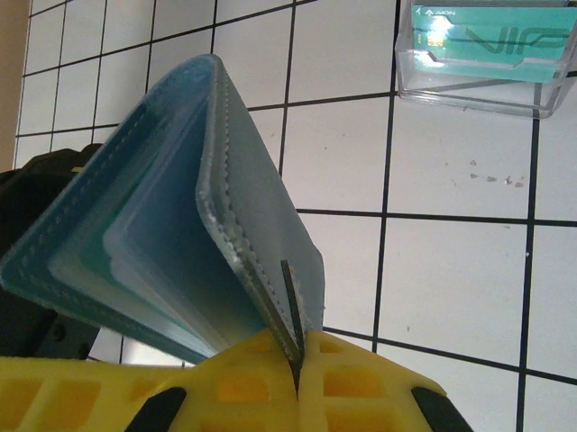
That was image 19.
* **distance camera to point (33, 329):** 13.0 cm
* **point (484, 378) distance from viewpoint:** 24.6 cm
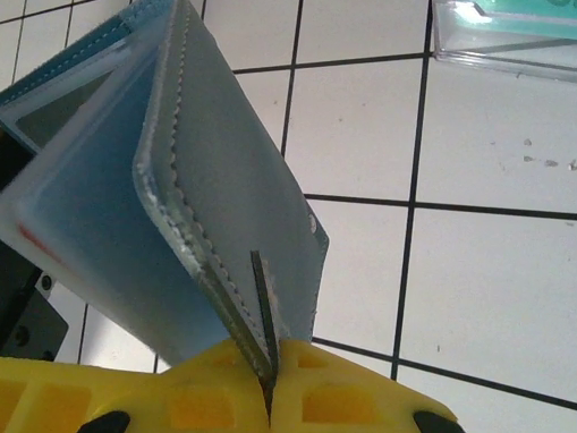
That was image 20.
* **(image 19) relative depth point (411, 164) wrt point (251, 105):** -7.7 cm
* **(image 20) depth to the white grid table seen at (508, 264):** 26.8 cm
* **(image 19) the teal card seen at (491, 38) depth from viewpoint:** 22.5 cm
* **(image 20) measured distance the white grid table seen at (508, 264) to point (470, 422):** 9.5 cm
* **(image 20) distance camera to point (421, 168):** 29.5 cm
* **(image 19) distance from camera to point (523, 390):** 23.5 cm
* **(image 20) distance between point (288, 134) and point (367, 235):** 9.9 cm
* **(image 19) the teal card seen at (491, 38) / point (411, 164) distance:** 9.7 cm
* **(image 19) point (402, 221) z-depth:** 28.0 cm
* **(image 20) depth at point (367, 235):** 30.8 cm
